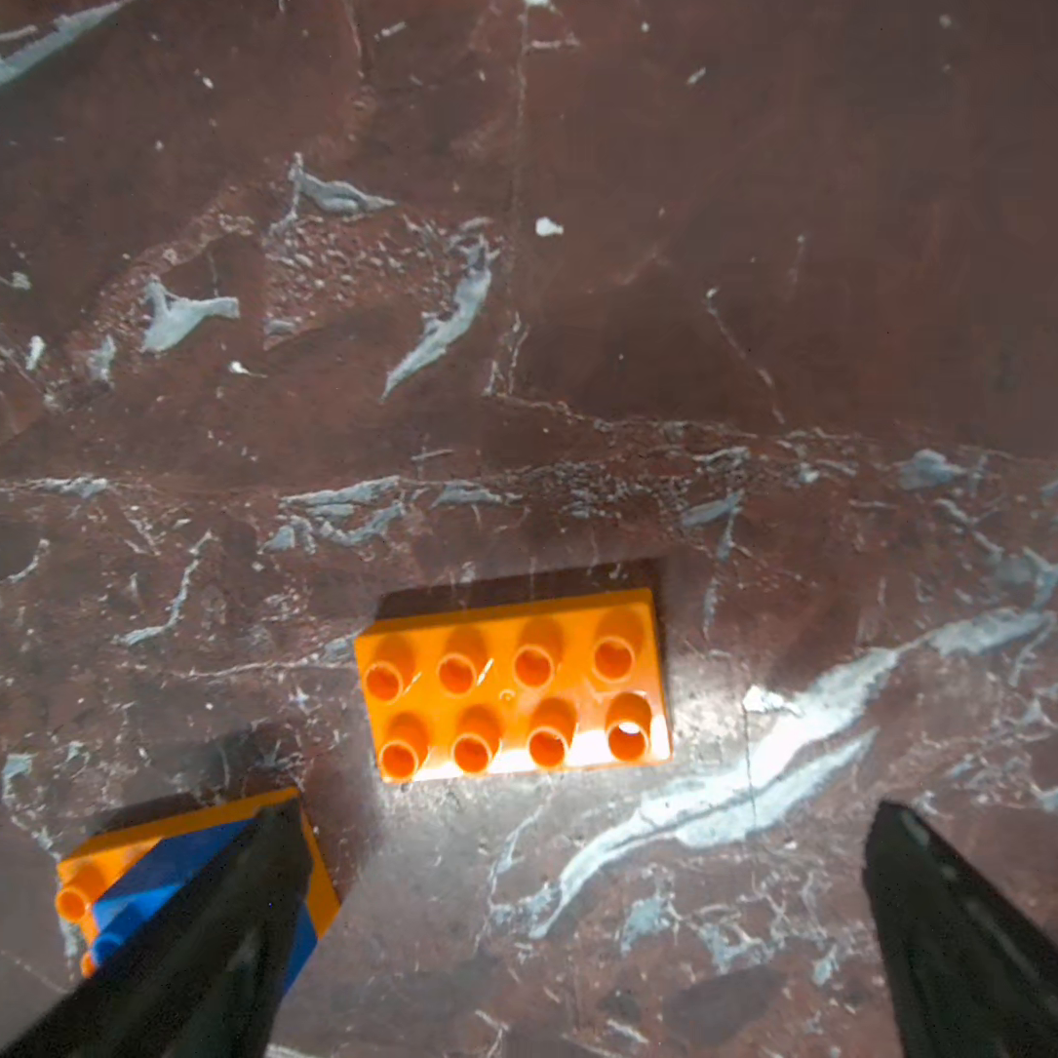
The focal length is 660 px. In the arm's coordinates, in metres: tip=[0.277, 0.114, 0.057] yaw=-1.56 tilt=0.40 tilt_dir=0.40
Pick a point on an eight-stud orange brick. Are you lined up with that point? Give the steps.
Eight-stud orange brick: pixel (514, 684)
Where the gripper would land: (612, 716)
Offset right in the image: about -0.021 m
Offset up in the image: about 0.004 m
Image right, in the arm's axes = (cos(yaw), sin(yaw)) = (cos(-1.56), sin(-1.56)) = (0.011, -1.000)
Image up, in the arm's axes = (-sin(yaw), cos(yaw)) = (1.000, 0.011)
Move = offset right * image right + offset up * image up = -0.021 * (0.011, -1.000) + 0.004 * (1.000, 0.011) = (0.004, 0.021) m
New position = tip + move = (0.277, 0.114) + (0.004, 0.021) = (0.281, 0.135) m
Distance to move = sqrt(0.004^2 + 0.021^2) = 0.021 m
Lined up (within 0.02 m)? 0.021 >= 0.02, so no
